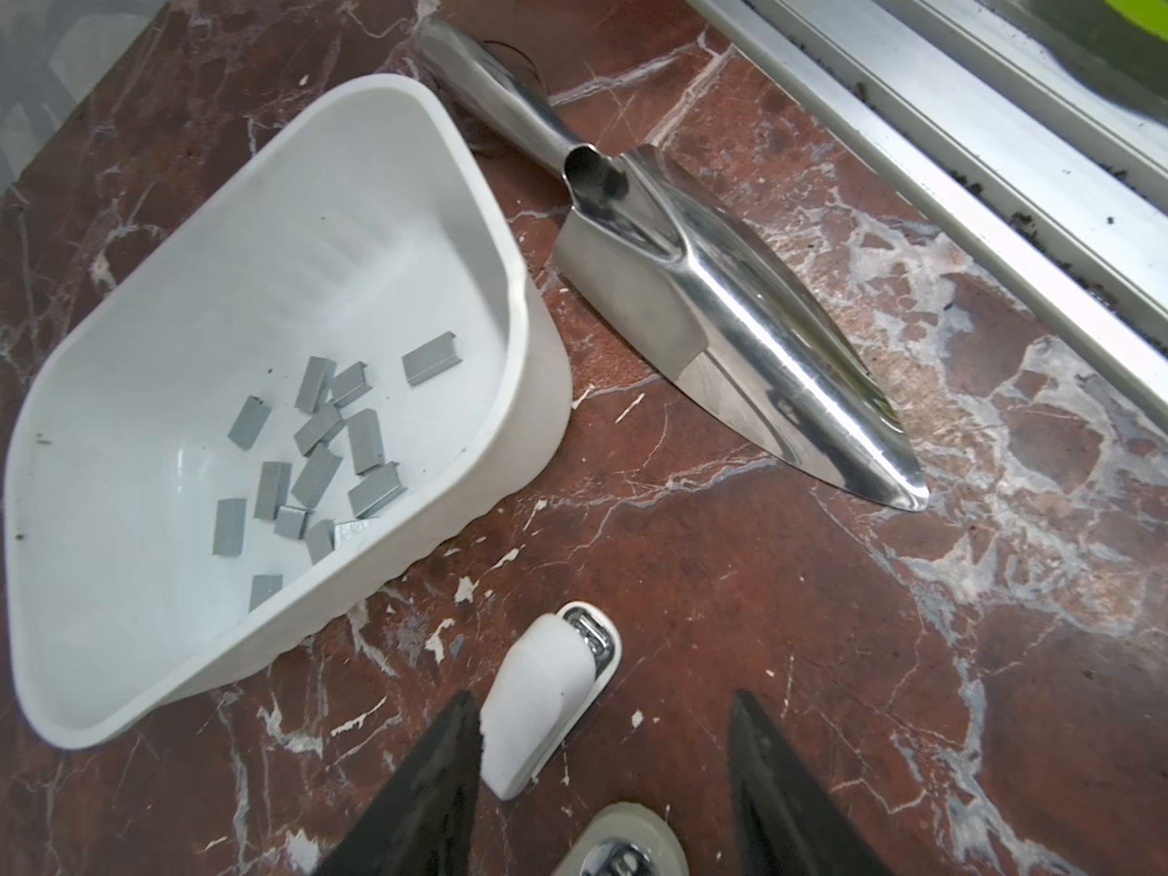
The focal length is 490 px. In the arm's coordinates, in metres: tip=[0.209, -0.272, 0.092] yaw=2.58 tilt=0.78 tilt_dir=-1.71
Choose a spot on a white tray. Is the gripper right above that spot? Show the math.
White tray: at (350, 250)
Going straight down, the gripper lands at: (690, 645)
Error right in the picture ≈ -0.154 m
Error up in the picture ≈ 0.166 m
Picture right, in the arm's axes = (cos(yaw), sin(yaw)) = (cos(2.58), sin(2.58)) = (-0.846, 0.533)
Picture up, in the arm's axes = (-sin(yaw), cos(yaw)) = (-0.533, -0.846)
Move = error right × picture right + error up × picture up = -0.154 × (-0.846, 0.533) + 0.166 × (-0.533, -0.846) = (0.042, -0.223) m
New position = tip + move = (0.209, -0.272) + (0.042, -0.223) = (0.251, -0.495) m
Length of the move = √(0.042² + (-0.223)²) = 0.227 m
Lined up (within 0.02 m)? 0.227 ≥ 0.02, so no
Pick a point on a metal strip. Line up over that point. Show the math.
Metal strip: at (1090, 339)
Going straight down, the gripper lands at: (690, 645)
Error right in the picture ≈ 0.127 m
Error up in the picture ≈ 0.088 m
Picture right, in the arm's axes = (cos(yaw), sin(yaw)) = (cos(2.58), sin(2.58)) = (-0.846, 0.533)
Picture up, in the arm's axes = (-sin(yaw), cos(yaw)) = (-0.533, -0.846)
Move = error right × picture right + error up × picture up = 0.127 × (-0.846, 0.533) + 0.088 × (-0.533, -0.846) = (-0.154, -0.007) m
New position = tip + move = (0.209, -0.272) + (-0.154, -0.007) = (0.055, -0.279) m
Length of the move = √((-0.154)² + (-0.007)²) = 0.154 m
Lined up before moving (within 0.02 m)? 0.154 ≥ 0.02, so no
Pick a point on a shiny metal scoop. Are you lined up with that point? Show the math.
Shiny metal scoop: at (666, 263)
Going straight down, the gripper lands at: (690, 645)
Error right in the picture ≈ 0.002 m
Error up in the picture ≈ 0.124 m
Picture right, in the arm's axes = (cos(yaw), sin(yaw)) = (cos(2.58), sin(2.58)) = (-0.846, 0.533)
Picture up, in the arm's axes = (-sin(yaw), cos(yaw)) = (-0.533, -0.846)
Move = error right × picture right + error up × picture up = 0.002 × (-0.846, 0.533) + 0.124 × (-0.533, -0.846) = (-0.068, -0.104) m
New position = tip + move = (0.209, -0.272) + (-0.068, -0.104) = (0.141, -0.376) m
Length of the move = √((-0.068)² + (-0.104)²) = 0.124 m
Lined up (within 0.02 m)? 0.124 ≥ 0.02, so no
